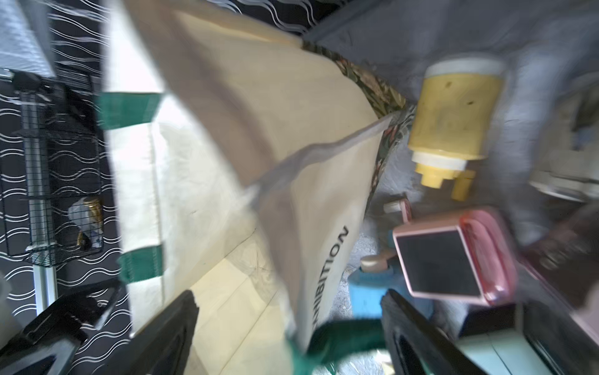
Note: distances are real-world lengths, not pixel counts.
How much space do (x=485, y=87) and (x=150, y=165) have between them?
263mm

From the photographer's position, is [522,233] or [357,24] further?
[357,24]

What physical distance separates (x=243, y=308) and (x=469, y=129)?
308 mm

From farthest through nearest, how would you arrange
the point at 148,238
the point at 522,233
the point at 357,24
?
the point at 357,24, the point at 148,238, the point at 522,233

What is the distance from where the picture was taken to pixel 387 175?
0.841 feet

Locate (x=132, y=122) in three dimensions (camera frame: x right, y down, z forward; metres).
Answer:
(-0.118, -0.043, 0.154)

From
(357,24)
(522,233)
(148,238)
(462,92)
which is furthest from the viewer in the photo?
(357,24)

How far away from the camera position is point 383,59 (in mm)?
262

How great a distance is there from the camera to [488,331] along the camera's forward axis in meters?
0.162

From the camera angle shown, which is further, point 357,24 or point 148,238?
point 357,24

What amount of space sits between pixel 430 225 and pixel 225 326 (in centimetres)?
26.1

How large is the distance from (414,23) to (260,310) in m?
0.379

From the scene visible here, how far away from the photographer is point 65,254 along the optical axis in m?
0.523

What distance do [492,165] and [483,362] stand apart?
0.146 meters

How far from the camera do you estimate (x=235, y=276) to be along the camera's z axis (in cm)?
32.2

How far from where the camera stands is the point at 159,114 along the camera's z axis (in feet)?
0.544

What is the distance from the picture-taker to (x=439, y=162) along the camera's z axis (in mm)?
155

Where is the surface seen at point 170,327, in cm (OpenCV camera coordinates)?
(-4.3, 4.7, 7.4)

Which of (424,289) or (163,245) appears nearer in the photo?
(424,289)

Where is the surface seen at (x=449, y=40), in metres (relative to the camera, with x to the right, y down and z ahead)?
(0.158, -0.135, 0.210)

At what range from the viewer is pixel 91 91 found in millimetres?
505

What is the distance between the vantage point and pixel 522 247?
17.4 cm

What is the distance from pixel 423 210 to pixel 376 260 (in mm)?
77
